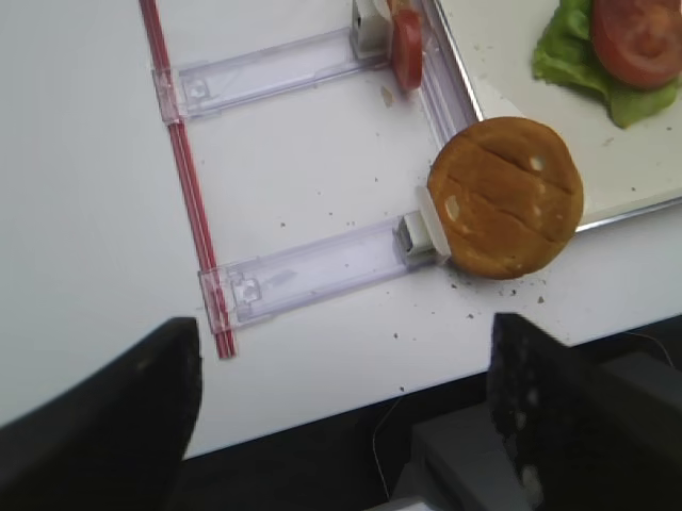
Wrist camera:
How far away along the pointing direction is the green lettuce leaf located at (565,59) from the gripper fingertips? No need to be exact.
approximately 24 centimeters
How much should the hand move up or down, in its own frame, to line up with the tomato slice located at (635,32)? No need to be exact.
7 centimeters up
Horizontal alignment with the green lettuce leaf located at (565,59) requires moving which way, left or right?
right
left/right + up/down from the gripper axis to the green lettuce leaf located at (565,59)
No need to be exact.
14 centimeters right, 5 centimeters up
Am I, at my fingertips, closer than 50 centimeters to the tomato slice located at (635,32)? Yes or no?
yes
